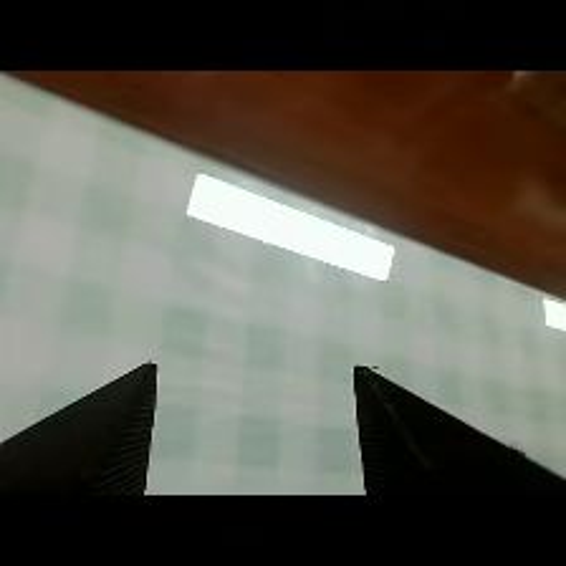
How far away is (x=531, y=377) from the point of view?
0.69m

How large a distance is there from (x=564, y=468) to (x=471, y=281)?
0.23 metres

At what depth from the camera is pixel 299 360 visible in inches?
20.14

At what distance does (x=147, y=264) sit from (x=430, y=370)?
30.5cm

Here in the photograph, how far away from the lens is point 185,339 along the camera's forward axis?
457 millimetres

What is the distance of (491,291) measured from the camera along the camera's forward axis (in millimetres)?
691

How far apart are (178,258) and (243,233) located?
0.230 ft

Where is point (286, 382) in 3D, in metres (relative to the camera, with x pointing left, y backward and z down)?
(-0.019, -0.498, 0.074)

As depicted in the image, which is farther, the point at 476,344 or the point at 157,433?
the point at 476,344

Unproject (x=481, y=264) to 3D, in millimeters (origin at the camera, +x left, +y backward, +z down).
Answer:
(-247, -690, -33)

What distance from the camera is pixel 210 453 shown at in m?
0.44

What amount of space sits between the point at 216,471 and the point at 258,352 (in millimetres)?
100

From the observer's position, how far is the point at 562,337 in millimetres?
748

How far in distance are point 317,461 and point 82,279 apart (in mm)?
235

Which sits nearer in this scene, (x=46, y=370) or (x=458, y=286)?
(x=46, y=370)

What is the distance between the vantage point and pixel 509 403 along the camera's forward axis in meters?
0.66

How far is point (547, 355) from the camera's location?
2.362 feet

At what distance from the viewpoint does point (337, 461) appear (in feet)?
1.66

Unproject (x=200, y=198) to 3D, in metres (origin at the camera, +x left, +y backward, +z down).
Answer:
(0.052, -0.504, -0.079)

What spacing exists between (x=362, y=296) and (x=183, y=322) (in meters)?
0.19

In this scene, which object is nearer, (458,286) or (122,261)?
(122,261)
